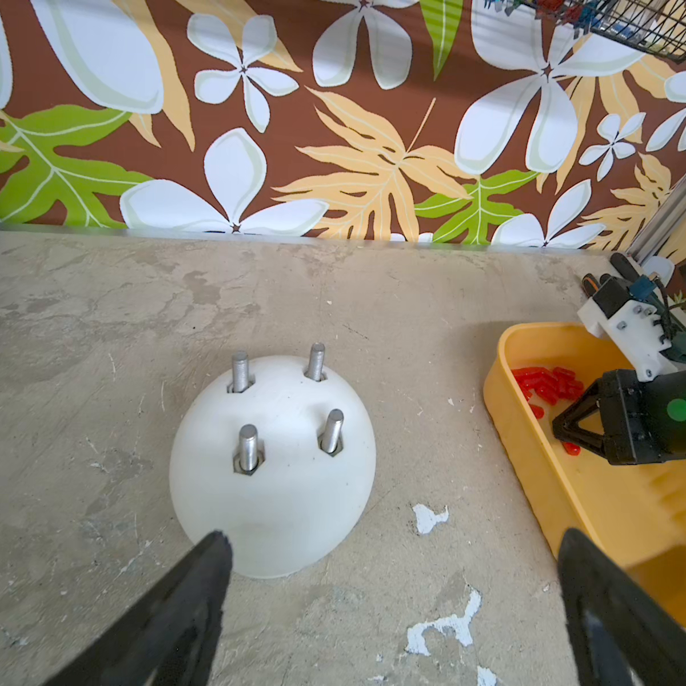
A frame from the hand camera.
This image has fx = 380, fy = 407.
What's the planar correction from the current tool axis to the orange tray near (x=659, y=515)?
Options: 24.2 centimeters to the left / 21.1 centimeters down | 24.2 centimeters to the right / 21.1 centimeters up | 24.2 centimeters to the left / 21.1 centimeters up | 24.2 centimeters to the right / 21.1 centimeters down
24.2 centimeters to the right / 21.1 centimeters down
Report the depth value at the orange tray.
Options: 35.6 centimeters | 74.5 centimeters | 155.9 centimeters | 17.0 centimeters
35.6 centimeters
